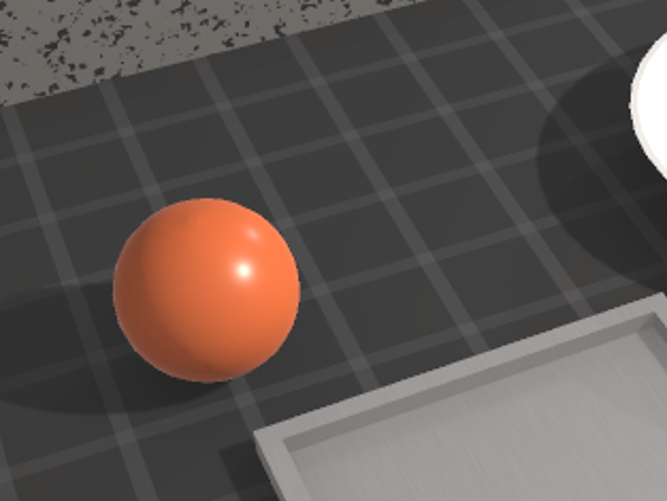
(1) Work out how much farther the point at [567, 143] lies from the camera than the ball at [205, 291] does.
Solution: Around 13.4 centimeters
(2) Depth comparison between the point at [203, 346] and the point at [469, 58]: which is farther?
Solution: The point at [469, 58]
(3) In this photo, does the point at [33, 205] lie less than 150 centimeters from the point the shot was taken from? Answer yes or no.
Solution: Yes
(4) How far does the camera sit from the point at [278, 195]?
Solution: Around 68.3 centimeters
